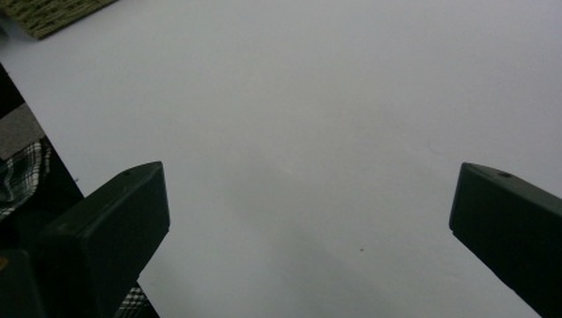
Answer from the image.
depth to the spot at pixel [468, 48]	9.5 in
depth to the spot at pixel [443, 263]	6.3 in
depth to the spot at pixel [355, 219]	7.0 in
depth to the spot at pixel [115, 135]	9.6 in
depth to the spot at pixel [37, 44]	13.2 in
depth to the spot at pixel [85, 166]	9.1 in
